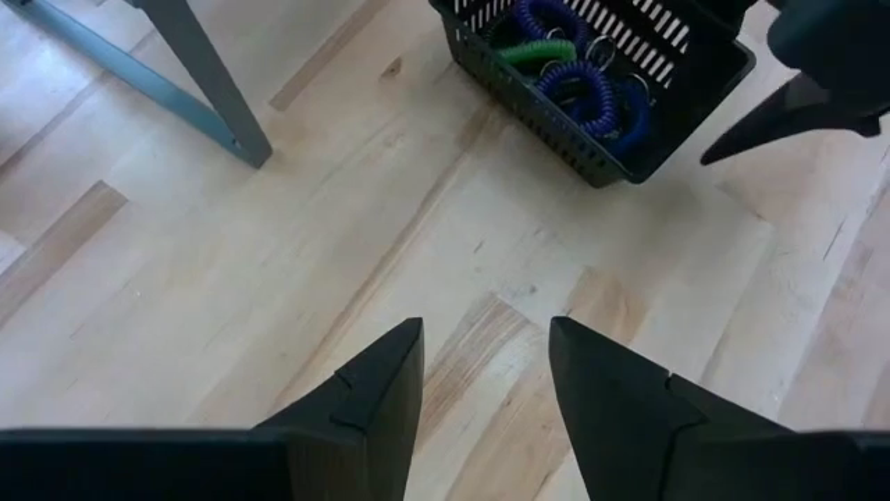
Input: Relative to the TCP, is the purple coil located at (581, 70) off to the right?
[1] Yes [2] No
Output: 1
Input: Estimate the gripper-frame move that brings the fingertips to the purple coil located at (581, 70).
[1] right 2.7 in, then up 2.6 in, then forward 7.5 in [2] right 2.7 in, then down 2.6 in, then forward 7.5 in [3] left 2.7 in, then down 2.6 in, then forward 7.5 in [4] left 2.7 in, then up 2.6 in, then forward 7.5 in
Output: 1
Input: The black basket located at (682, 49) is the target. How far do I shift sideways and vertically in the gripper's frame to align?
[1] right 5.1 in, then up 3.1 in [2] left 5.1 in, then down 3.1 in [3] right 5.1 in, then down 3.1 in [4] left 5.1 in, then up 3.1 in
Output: 1
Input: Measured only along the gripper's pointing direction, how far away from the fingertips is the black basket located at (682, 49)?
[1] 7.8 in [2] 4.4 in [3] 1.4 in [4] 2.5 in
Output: 1
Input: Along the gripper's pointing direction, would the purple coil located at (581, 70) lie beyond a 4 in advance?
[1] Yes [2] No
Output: 1
